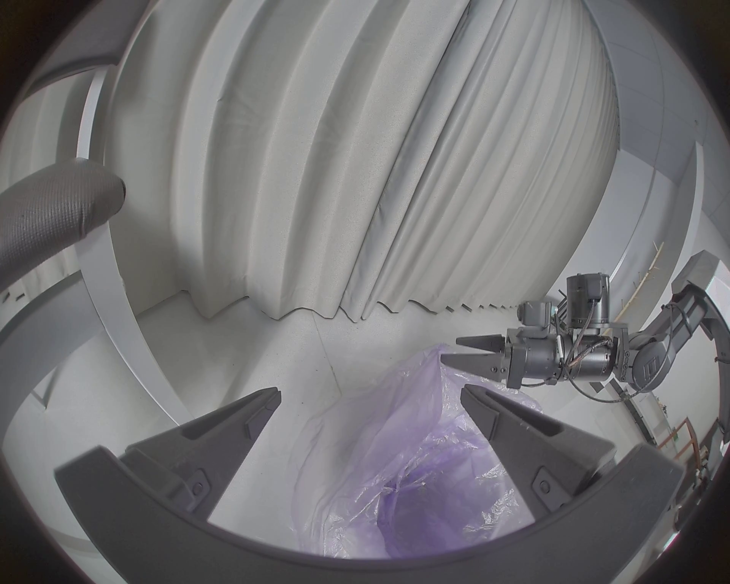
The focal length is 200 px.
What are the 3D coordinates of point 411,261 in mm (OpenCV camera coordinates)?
(174, -120, 724)

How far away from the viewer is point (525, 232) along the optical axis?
865 mm

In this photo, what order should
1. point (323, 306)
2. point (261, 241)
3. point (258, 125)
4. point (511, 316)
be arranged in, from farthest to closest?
point (511, 316) > point (323, 306) > point (261, 241) > point (258, 125)

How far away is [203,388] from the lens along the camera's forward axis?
0.33 m

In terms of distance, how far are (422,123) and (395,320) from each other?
27.24 inches

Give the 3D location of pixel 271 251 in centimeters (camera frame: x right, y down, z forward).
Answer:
(-23.8, -10.7, 46.2)

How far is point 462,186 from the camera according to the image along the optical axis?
1.855 ft

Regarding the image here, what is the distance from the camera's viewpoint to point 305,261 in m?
0.53

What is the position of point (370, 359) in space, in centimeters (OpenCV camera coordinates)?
(1.6, 21.0, 60.4)

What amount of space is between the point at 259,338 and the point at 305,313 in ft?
0.61

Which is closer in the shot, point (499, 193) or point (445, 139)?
point (445, 139)

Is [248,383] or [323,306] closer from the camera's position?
[248,383]

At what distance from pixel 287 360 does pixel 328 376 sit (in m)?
0.12

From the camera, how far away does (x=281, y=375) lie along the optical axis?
1.477 ft

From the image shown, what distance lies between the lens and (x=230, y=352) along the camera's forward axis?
0.43 meters

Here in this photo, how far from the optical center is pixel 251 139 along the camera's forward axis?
31.1cm

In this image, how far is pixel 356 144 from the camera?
40.0 cm

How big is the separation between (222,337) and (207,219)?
1.005 ft

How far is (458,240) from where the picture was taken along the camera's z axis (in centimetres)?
75.8

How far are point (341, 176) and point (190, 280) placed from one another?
487mm

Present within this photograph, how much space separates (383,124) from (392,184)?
0.488ft

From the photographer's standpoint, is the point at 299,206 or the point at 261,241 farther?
the point at 261,241

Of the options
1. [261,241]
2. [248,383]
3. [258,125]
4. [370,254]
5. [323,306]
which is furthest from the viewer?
[323,306]
